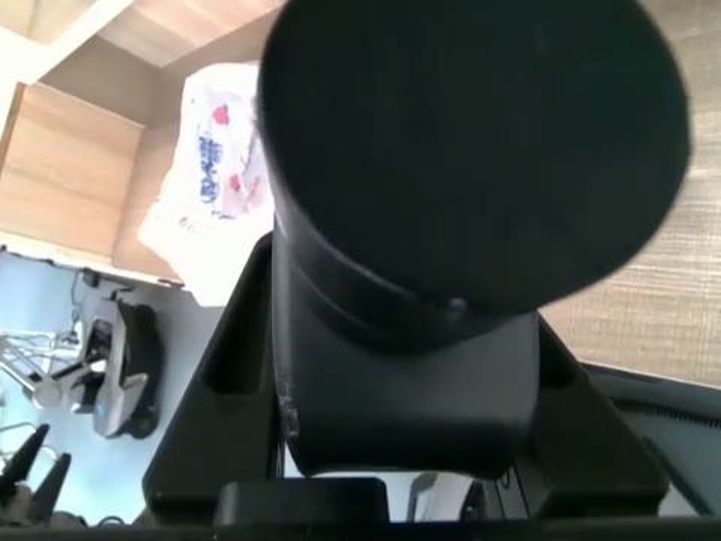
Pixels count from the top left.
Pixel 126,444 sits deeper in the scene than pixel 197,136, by 151.0 cm.
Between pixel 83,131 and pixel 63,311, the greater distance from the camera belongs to pixel 63,311.
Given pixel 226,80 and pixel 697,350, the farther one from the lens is pixel 226,80.
